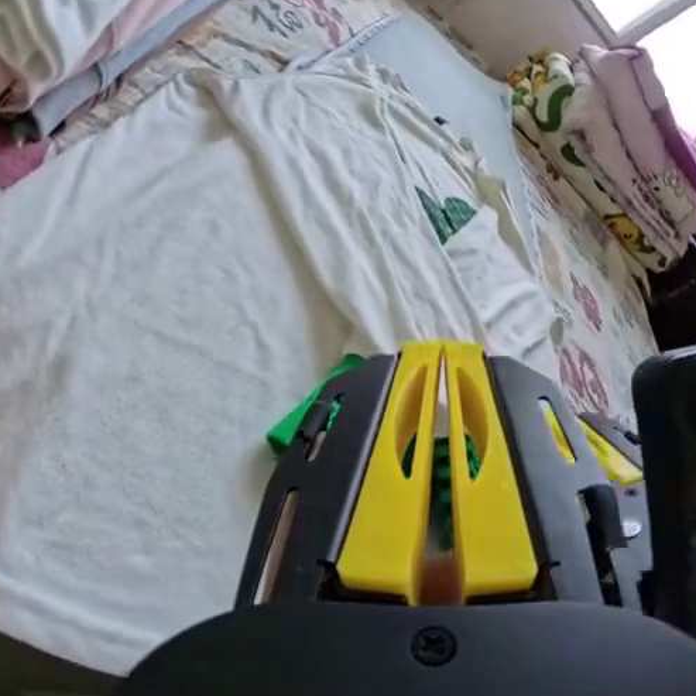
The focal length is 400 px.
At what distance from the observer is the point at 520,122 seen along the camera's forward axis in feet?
4.161

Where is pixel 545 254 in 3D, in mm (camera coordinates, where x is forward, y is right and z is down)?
(812, 445, -215)

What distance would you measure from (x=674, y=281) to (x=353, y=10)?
6.272 ft

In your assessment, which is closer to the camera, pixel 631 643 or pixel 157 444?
pixel 631 643

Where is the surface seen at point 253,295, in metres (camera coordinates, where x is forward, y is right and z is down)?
(0.306, -0.074, -0.039)

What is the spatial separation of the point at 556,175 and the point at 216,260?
1.489 metres

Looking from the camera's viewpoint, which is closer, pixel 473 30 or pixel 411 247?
pixel 411 247

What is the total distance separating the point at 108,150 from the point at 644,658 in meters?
0.403

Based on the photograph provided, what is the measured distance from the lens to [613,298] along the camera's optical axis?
1082 mm

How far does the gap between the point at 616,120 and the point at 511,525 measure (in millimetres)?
1652

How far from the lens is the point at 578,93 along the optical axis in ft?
3.592

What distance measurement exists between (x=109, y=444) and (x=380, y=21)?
1179mm

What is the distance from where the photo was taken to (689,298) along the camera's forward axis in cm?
152.8

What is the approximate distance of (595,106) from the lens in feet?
3.561

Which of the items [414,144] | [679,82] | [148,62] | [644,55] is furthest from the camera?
[679,82]

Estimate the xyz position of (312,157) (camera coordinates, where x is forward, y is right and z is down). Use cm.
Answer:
(41.6, -4.6, -21.0)

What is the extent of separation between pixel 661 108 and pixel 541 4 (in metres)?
0.950

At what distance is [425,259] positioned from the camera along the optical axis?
0.446 metres

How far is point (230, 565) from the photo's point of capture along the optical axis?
21.5 cm

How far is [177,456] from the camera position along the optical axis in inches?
8.96

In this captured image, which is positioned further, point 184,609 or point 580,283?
point 580,283

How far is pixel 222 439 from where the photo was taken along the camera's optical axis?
248 millimetres

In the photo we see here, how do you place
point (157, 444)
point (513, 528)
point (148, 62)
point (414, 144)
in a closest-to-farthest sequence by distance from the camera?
1. point (513, 528)
2. point (157, 444)
3. point (148, 62)
4. point (414, 144)
